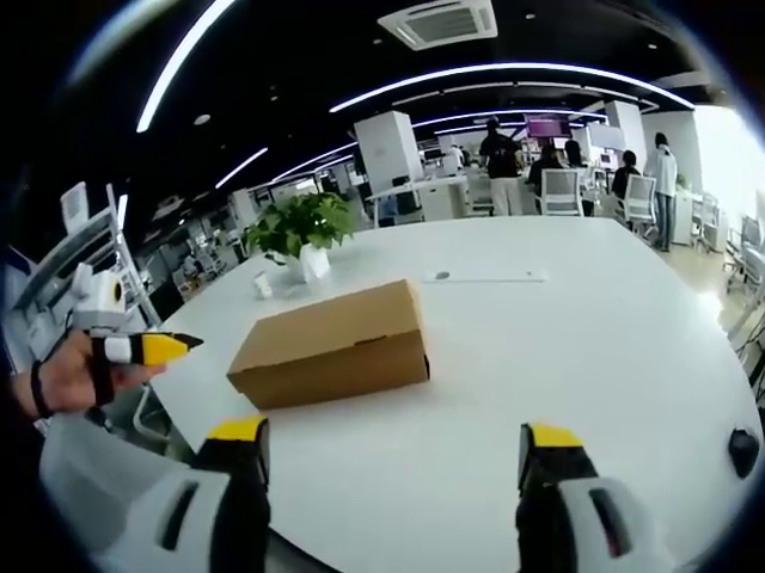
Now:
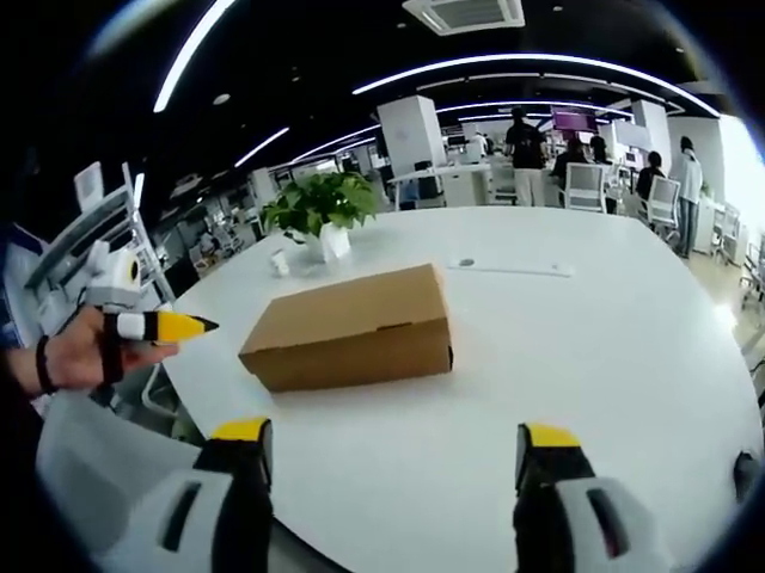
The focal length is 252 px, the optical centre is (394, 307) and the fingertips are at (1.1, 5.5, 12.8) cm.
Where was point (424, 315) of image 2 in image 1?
[398, 328]
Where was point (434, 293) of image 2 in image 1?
[408, 307]
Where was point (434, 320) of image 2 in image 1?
[407, 333]
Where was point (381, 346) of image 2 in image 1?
[360, 360]
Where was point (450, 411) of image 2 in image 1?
[430, 418]
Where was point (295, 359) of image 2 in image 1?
[280, 377]
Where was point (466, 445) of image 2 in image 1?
[449, 450]
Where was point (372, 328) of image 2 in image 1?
[350, 344]
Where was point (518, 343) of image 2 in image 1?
[494, 349]
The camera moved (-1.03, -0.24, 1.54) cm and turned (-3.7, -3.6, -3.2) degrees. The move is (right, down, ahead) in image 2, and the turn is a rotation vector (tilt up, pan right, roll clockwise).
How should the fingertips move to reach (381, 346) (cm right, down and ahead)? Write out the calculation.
In image 1: (360, 360)
Lens distortion: small
Without the rotation = (360, 360) rotated by (3.7, 3.6, 3.2) degrees = (374, 341)
Parallax in x = 374 − 381 = -7 px, too small to triangulate
Depth ≈ 29.7 cm
Right of the camera ≈ -1.4 cm
Down from the camera ≈ 4.7 cm
From the fingertips = (right, down, depth) − fingertips = (-1.4, 4.7, 29.7) − (1.1, 5.5, 12.8) = (-2.5, -0.8, 16.9) cm
Between the fingers? no
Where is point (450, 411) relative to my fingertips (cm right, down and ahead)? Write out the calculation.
In image 1: (430, 418)
Lens distortion: too large to triangulate
Depth ≈ 27.3 cm
Right of the camera ≈ 6.6 cm
Down from the camera ≈ 12.2 cm
From the fingertips = (right, down, depth) − fingertips = (6.6, 12.2, 27.3) − (1.1, 5.5, 12.8) = (5.5, 6.7, 14.5) cm
Between the fingers? no
